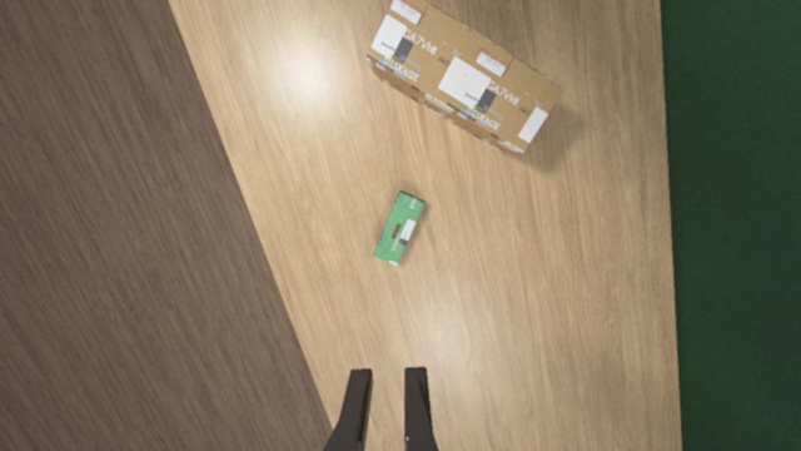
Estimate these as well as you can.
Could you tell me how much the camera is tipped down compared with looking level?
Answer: about 75°
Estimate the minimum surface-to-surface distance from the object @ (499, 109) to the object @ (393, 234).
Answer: about 10.2 cm
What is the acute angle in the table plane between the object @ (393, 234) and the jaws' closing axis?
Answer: about 65°
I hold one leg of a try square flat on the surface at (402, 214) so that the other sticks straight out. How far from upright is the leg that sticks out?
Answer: about 0°
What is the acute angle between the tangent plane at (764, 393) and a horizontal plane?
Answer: about 90°
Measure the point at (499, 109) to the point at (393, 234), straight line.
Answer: about 20.2 cm
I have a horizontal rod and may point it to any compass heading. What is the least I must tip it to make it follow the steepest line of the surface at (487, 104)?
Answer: about 0°
